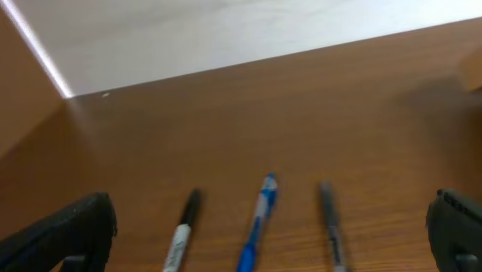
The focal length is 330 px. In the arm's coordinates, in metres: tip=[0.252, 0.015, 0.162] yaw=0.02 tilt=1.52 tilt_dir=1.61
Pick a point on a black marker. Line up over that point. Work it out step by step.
Black marker: at (182, 230)
Going straight down, the gripper lands: below the picture
Gap right in the picture ≈ -0.131 m
Gap up in the picture ≈ 0.140 m
Picture right, in the arm's axes = (cos(yaw), sin(yaw)) = (cos(0.02), sin(0.02)) = (1.000, 0.020)
Picture up, in the arm's axes = (-sin(yaw), cos(yaw)) = (-0.020, 1.000)
Move = gap right * picture right + gap up * picture up = -0.131 * (1.000, 0.020) + 0.140 * (-0.020, 1.000) = (-0.134, 0.137) m
New position = tip + move = (0.252, 0.015) + (-0.134, 0.137) = (0.118, 0.152) m
Distance to move = sqrt((-0.134)^2 + 0.137^2) = 0.192 m
Lined up before moving (within 0.02 m)? 0.192 >= 0.02, so no
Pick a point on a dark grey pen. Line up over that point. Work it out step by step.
Dark grey pen: at (332, 225)
Going straight down, the gripper lands: below the picture
Gap right in the picture ≈ 0.009 m
Gap up in the picture ≈ 0.124 m
Picture right, in the arm's axes = (cos(yaw), sin(yaw)) = (cos(0.02), sin(0.02)) = (1.000, 0.020)
Picture up, in the arm's axes = (-sin(yaw), cos(yaw)) = (-0.020, 1.000)
Move = gap right * picture right + gap up * picture up = 0.009 * (1.000, 0.020) + 0.124 * (-0.020, 1.000) = (0.007, 0.124) m
New position = tip + move = (0.252, 0.015) + (0.007, 0.124) = (0.259, 0.139) m
Distance to move = sqrt(0.007^2 + 0.124^2) = 0.124 m
Lined up before moving (within 0.02 m)? 0.124 >= 0.02, so no
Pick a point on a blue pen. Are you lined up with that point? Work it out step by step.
Blue pen: at (268, 196)
Going straight down, the gripper lands: below the picture
Gap right in the picture ≈ -0.048 m
Gap up in the picture ≈ 0.163 m
Picture right, in the arm's axes = (cos(yaw), sin(yaw)) = (cos(0.02), sin(0.02)) = (1.000, 0.020)
Picture up, in the arm's axes = (-sin(yaw), cos(yaw)) = (-0.020, 1.000)
Move = gap right * picture right + gap up * picture up = -0.048 * (1.000, 0.020) + 0.163 * (-0.020, 1.000) = (-0.051, 0.162) m
New position = tip + move = (0.252, 0.015) + (-0.051, 0.162) = (0.201, 0.177) m
Distance to move = sqrt((-0.051)^2 + 0.162^2) = 0.170 m
Lined up (within 0.02 m)? 0.170 >= 0.02, so no
